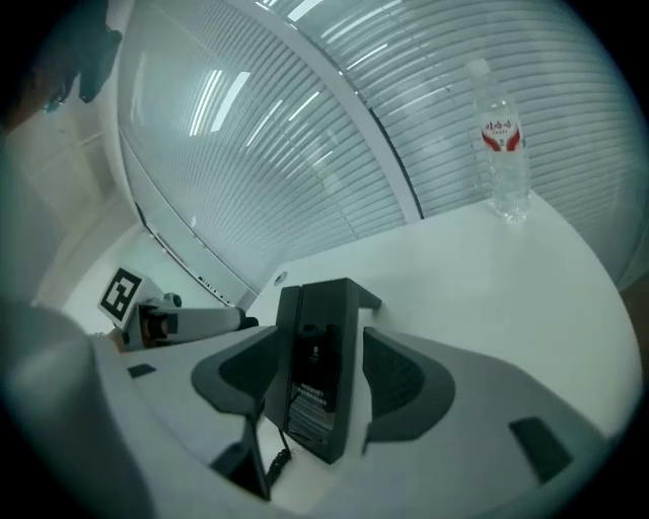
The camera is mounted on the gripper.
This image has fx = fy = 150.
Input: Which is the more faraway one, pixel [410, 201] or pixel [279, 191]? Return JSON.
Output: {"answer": "pixel [279, 191]"}
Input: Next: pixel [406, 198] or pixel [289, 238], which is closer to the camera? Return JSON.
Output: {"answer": "pixel [406, 198]"}
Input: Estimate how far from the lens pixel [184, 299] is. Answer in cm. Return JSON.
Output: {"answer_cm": 185.9}
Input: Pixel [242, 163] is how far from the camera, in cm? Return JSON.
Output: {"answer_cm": 41.1}
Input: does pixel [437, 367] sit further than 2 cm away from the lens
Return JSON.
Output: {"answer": true}
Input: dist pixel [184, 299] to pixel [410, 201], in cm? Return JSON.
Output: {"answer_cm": 296.4}
